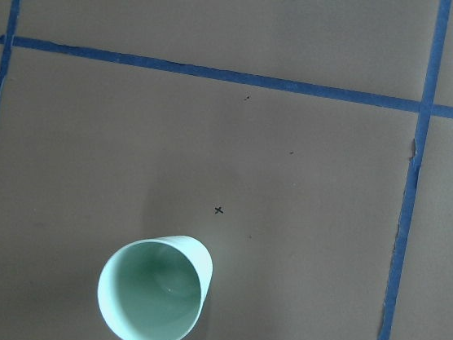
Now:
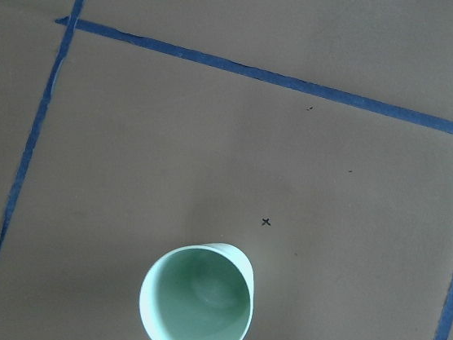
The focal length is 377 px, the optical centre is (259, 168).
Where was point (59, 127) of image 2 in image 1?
[10, 144]
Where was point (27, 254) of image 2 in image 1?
out of view
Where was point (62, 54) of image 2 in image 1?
[3, 72]
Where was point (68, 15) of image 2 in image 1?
[4, 34]
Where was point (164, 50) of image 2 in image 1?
[102, 58]
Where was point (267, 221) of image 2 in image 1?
[220, 209]
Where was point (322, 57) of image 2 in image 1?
[252, 48]
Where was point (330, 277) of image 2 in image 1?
[284, 254]
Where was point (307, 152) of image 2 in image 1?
[249, 139]
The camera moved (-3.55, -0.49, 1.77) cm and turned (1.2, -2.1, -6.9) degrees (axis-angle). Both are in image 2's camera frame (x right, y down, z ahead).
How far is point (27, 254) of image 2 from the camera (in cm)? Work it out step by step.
In image 1: out of view, so can't triangulate
Depth ~ 35.2 cm
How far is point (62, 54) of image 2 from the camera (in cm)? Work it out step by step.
In image 1: (3, 72)
Lens distortion: small
Without the rotation = (3, 72) rotated by (-1.2, 2.1, 6.9) degrees = (36, 54)
Disparity in x = 36 - 62 = -26 px
Pixels from centre = 36 - 259 = -223 px
Depth = (focal length * move right - pixels from centre * move ahead) / disparity = (377 * (-3.55) - (-223) * 1.77) / (-26) = (-1338.35 - (-394.71)) / (-26) = -943.64 / (-26) = 36.3 cm
